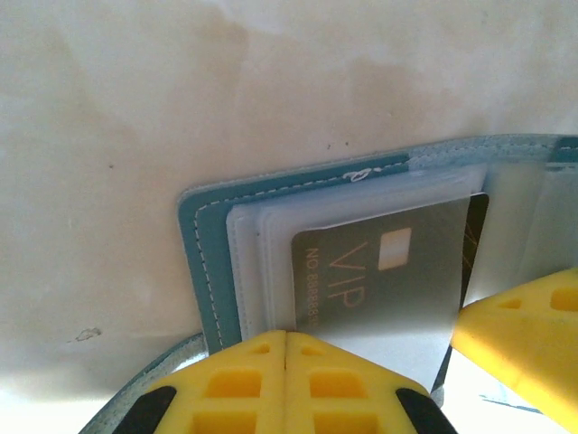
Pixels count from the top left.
Along the viewing direction, how far away is pixel (x=205, y=193)?

~7.7 cm.

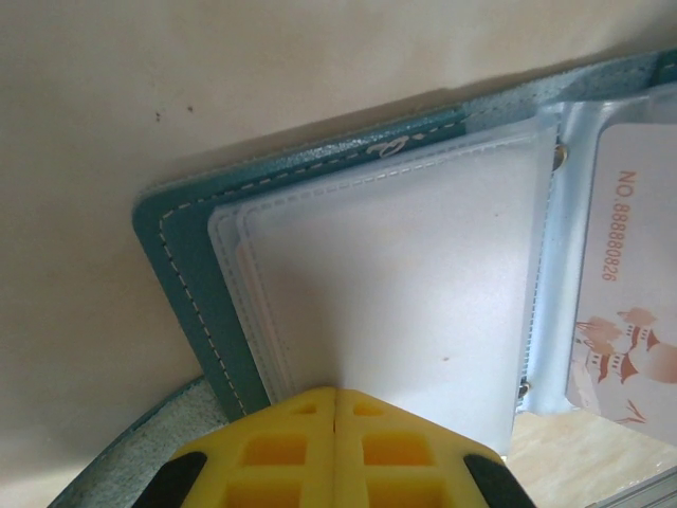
Along the viewing direction, how far away is pixel (x=125, y=364)?

~7.9 cm.

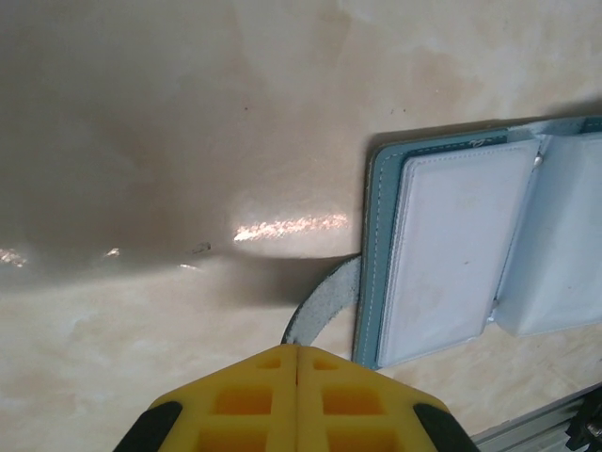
Along the viewing direction, how far away is pixel (x=69, y=162)?

~8.8 cm.

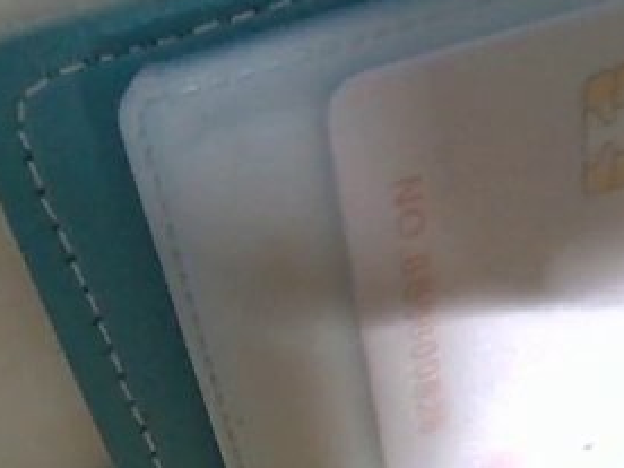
Along the viewing direction, how far away is pixel (x=333, y=35)?

~6.9 cm.

